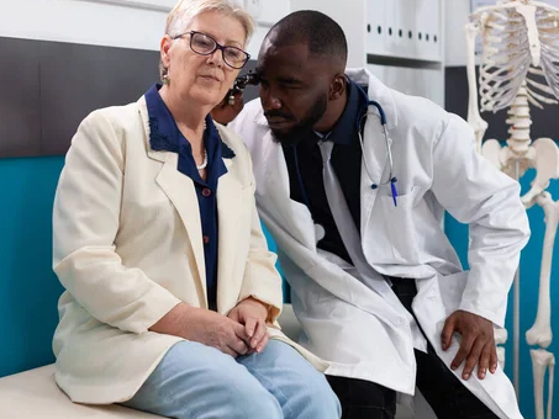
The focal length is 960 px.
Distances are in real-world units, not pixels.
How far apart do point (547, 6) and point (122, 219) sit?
174 cm

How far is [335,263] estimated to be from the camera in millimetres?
2342

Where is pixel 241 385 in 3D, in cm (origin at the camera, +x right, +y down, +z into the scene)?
(-7, 32, 172)

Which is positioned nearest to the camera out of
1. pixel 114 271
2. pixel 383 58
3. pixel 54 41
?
pixel 114 271

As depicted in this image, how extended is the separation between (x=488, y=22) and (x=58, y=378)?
6.26 feet

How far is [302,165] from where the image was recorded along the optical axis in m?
2.35

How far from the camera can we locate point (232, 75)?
2.03 meters

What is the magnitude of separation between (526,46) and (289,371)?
1.68 metres

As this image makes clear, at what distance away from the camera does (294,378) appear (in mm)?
1871

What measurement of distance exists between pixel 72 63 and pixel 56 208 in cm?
49

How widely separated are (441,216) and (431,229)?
14 cm

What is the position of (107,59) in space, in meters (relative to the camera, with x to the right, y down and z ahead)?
(-0.42, -0.37, 2.34)

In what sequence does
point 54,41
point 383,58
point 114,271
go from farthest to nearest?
point 383,58 → point 54,41 → point 114,271

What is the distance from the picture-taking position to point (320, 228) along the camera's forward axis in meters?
2.34

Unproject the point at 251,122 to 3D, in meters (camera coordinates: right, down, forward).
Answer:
(-0.07, -0.22, 2.44)

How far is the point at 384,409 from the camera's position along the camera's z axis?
212 centimetres

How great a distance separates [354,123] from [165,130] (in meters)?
0.56

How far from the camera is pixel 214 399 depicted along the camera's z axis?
1.72 meters

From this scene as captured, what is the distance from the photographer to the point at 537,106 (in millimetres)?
3581

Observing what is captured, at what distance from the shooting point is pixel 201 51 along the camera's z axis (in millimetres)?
1970

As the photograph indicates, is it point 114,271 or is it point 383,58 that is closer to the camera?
point 114,271

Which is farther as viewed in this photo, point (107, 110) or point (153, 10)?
point (153, 10)
